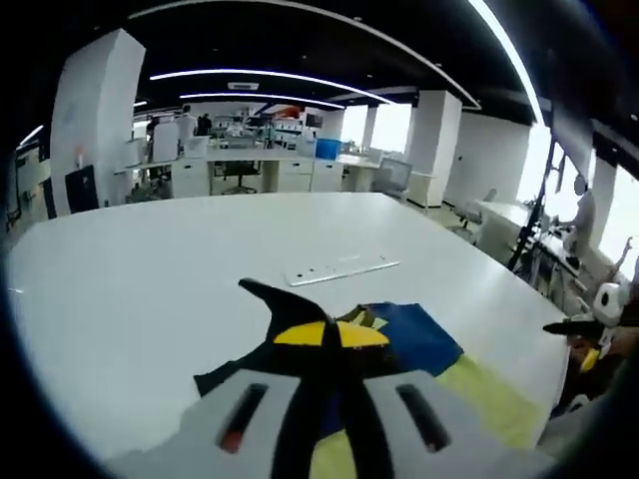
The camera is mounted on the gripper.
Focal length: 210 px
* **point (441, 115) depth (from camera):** 3.3 m
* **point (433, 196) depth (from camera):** 4.1 m
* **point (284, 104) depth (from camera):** 5.6 m
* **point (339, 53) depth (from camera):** 2.8 m
